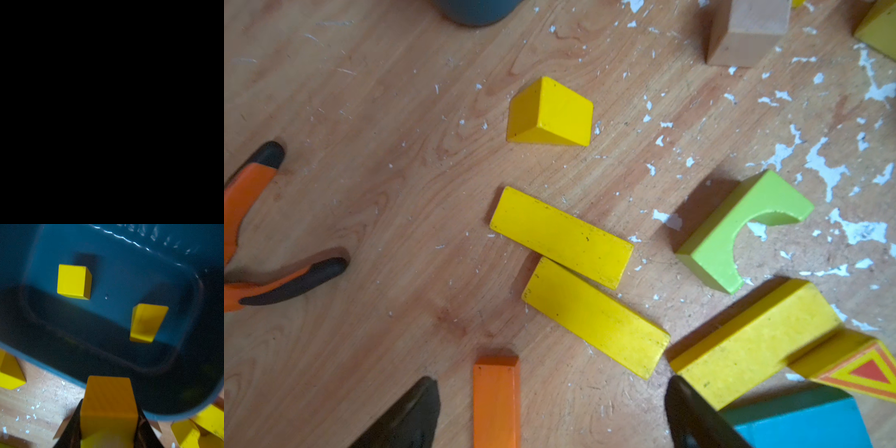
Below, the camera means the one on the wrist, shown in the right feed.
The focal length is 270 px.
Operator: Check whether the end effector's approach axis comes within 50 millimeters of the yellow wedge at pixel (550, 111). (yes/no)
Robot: no
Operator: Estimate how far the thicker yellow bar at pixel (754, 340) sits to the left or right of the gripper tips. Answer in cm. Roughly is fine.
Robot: right by 12
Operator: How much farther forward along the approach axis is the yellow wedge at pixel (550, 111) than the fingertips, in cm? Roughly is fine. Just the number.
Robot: 12
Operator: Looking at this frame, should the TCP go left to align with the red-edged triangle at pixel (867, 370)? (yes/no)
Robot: no
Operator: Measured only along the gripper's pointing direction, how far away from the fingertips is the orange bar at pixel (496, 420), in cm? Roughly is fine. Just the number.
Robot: 4
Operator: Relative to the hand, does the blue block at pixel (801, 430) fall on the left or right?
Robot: right
